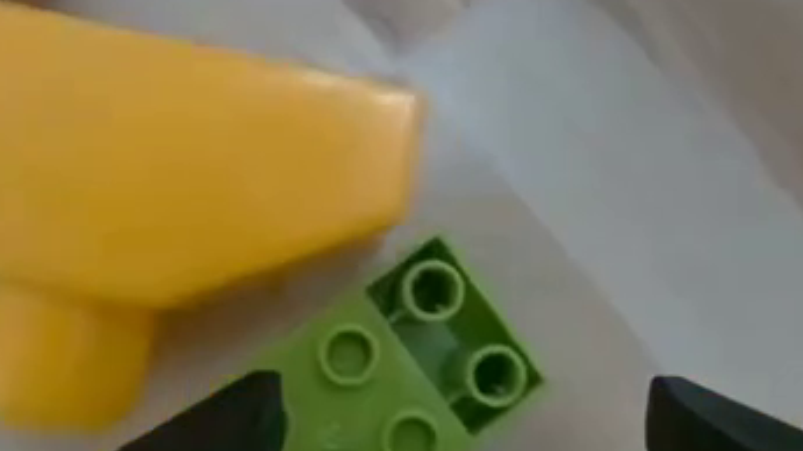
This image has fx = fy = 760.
(1) Cropping slivers off the image's upper edge, which object is lost sooner, the glossy light-green brick @ 385,412 or the smooth yellow wedge-shaped block @ 152,168?
Solution: The smooth yellow wedge-shaped block
(2) Would a robot be mistaken if it reported that the glossy light-green brick @ 385,412 appears right of the smooth yellow wedge-shaped block @ 152,168 in the camera image?
Solution: No
(3) Which side of the frame, right or left, holds the smooth yellow wedge-shaped block @ 152,168?
Solution: Left
(4) In pixel coordinates with the origin at the top-left and y increasing downward, which has the larger y value: the smooth yellow wedge-shaped block @ 152,168 or the glossy light-green brick @ 385,412?
Solution: The glossy light-green brick
